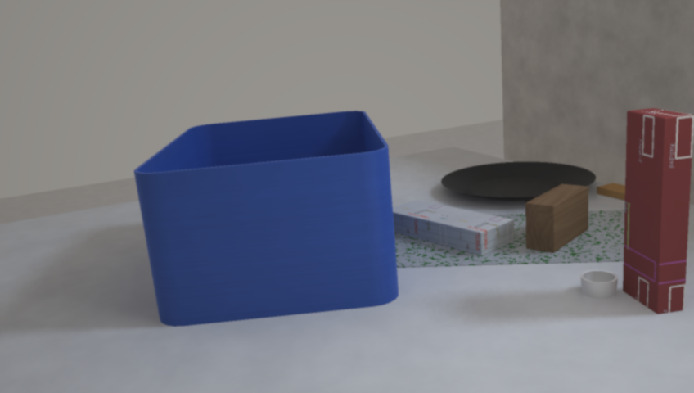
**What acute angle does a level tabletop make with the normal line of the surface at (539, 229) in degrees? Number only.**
0

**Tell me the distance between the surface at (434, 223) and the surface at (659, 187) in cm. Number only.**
31.7

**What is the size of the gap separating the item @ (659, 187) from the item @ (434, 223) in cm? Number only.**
17.8

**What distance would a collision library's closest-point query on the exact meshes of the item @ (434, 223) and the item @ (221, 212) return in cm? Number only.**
1.0

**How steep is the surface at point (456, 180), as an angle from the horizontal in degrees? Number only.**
20

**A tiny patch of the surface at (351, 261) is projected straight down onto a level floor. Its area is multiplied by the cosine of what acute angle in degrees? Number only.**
90

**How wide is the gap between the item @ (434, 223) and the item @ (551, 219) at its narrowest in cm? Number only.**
2.5

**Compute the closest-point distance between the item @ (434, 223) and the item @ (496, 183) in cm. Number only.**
9.9

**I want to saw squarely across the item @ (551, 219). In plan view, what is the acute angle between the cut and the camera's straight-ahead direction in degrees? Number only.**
48

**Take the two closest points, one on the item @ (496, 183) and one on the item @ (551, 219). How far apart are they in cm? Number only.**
9.4

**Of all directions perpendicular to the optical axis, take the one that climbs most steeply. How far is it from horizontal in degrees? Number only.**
76

